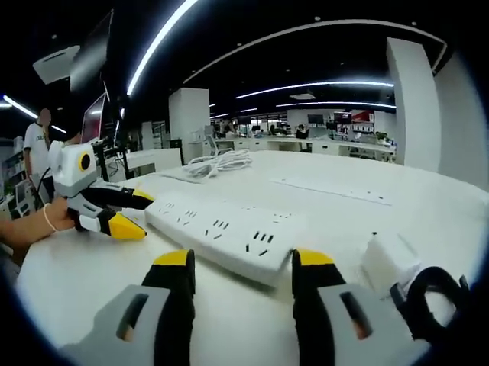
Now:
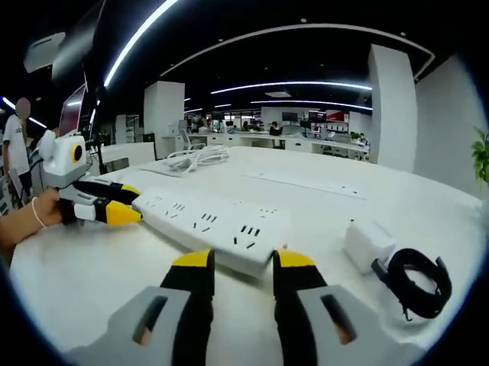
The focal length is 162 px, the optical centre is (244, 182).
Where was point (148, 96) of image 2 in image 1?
[173, 103]
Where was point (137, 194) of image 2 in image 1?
[150, 201]
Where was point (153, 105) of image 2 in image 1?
[178, 112]
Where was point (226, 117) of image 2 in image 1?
[253, 122]
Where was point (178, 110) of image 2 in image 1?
[204, 115]
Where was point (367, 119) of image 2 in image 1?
[392, 118]
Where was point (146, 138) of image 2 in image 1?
[173, 144]
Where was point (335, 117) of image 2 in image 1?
[360, 117]
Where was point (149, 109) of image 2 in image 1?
[174, 115]
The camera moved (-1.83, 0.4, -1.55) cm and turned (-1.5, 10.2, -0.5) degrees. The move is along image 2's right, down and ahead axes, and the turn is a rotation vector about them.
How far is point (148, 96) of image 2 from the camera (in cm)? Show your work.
Match in image 1: (173, 103)
Lens distortion: too large to triangulate
Depth by eye ≈ 353.8 cm
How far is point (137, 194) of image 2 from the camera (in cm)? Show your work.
Match in image 1: (150, 201)
Lens distortion: too large to triangulate
Depth by eye ≈ 20.1 cm
